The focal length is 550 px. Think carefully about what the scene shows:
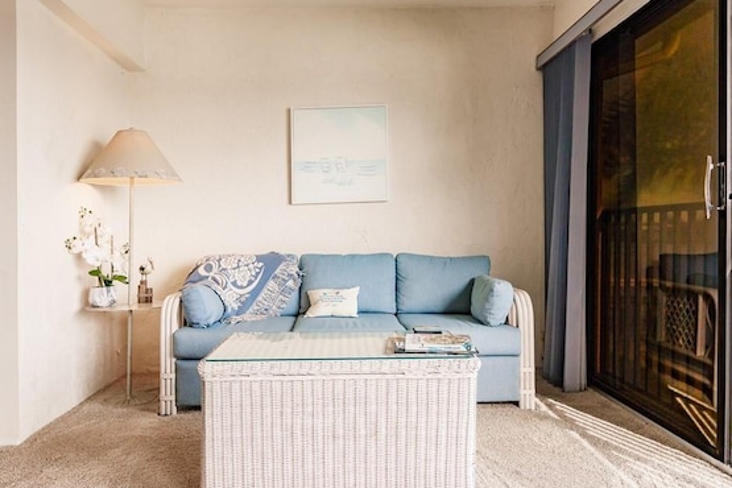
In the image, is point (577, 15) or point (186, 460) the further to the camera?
point (577, 15)

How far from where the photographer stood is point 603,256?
3.38 metres

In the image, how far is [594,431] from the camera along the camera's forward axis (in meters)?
2.66

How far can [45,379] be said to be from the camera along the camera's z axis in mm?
2834

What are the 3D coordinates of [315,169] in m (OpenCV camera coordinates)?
(-0.36, -0.53, 3.92)

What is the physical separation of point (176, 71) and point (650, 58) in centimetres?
307

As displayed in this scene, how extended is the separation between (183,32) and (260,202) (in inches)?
52.3

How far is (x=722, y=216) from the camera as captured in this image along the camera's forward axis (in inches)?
89.9

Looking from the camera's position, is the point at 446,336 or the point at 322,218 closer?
the point at 446,336

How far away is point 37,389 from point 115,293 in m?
0.70

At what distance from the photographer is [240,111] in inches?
155

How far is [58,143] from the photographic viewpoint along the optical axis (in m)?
2.99

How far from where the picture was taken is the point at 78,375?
125 inches

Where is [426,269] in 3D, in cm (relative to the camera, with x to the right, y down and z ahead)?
(40, 17, 361)

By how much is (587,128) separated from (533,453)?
1958mm

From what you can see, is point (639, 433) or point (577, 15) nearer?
point (639, 433)

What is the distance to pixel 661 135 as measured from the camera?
9.13 feet

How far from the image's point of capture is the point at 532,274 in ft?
13.0

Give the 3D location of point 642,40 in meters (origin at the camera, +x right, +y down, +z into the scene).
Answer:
(1.51, -1.11, 2.98)

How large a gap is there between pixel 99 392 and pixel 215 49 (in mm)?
2444

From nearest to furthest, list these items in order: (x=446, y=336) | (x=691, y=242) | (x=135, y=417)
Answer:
(x=446, y=336) → (x=691, y=242) → (x=135, y=417)

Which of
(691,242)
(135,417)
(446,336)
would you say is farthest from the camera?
(135,417)

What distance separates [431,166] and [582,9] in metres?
1.37
